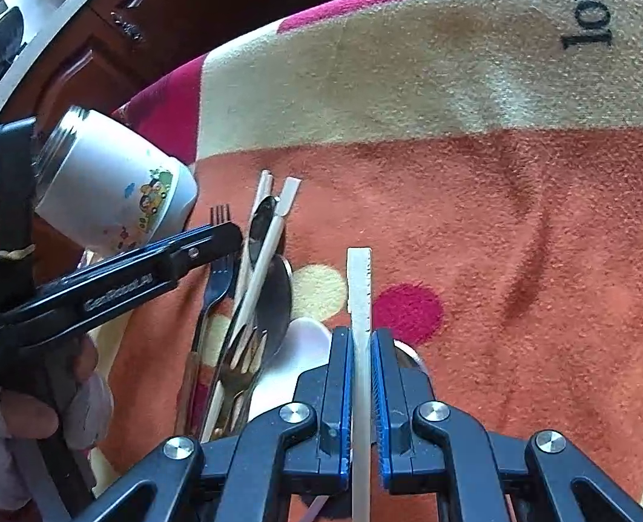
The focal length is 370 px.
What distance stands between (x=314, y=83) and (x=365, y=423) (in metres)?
0.191

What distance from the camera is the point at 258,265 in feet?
0.611

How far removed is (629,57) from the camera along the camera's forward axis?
0.099m

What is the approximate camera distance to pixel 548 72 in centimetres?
12.6

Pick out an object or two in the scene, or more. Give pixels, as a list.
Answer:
- white chopstick (359, 294)

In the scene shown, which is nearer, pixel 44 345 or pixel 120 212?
pixel 44 345

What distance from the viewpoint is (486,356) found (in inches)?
4.96

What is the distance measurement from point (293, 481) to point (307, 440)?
1.1 cm

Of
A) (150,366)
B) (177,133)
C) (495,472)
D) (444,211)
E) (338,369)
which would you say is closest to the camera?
(495,472)

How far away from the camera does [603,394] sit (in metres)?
0.095

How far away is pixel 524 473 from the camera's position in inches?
2.42

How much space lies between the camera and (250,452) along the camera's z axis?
69 millimetres

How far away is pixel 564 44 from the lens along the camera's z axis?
0.117 metres

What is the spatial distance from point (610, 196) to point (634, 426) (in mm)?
88

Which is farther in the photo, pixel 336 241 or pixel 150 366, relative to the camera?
pixel 150 366

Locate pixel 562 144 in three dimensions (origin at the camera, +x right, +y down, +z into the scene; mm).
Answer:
(100, -48, 127)

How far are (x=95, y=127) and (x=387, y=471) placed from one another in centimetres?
27.3

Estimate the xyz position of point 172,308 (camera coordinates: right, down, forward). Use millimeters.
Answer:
(-105, 34, 249)
